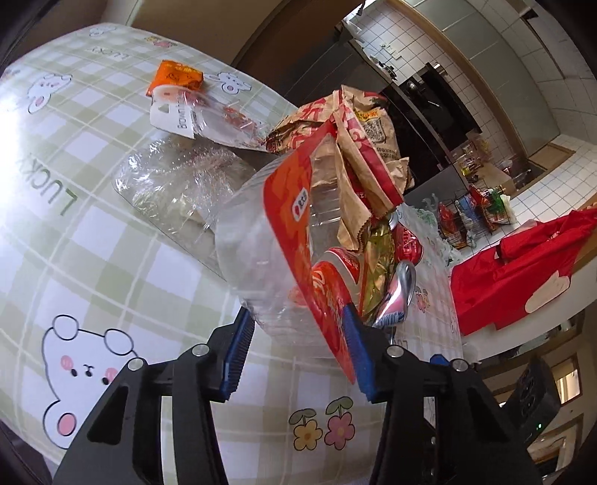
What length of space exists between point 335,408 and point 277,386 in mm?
68

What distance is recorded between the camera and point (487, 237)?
1.244 metres

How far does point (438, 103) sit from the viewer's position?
5.503ft

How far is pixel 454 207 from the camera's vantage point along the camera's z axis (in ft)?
4.826

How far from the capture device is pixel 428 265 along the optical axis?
52.0cm

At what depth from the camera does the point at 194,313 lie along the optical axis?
13.8cm

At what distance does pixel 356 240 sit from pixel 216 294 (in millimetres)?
104

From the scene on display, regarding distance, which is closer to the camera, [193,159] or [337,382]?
[193,159]

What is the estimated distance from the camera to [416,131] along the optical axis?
5.386 ft

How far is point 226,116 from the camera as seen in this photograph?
22.4cm

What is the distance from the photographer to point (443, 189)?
1758 mm

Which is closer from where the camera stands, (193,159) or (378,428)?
(193,159)

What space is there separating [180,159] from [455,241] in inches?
70.33

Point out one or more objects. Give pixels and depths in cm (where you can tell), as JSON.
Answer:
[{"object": "crumpled brown paper bag", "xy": [355, 123], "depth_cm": 13.6}, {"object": "red label", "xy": [284, 239]}, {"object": "checked tablecloth", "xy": [75, 261]}, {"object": "white label", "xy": [172, 118], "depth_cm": 16.7}, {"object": "orange packet", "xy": [175, 77], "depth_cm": 20.7}]

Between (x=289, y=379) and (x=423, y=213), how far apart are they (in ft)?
5.268

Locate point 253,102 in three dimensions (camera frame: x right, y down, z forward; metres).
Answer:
(-0.071, -0.242, 0.322)

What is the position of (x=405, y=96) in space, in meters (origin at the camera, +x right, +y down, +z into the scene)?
(0.940, -1.310, 1.498)

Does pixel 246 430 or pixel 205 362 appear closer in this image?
pixel 205 362
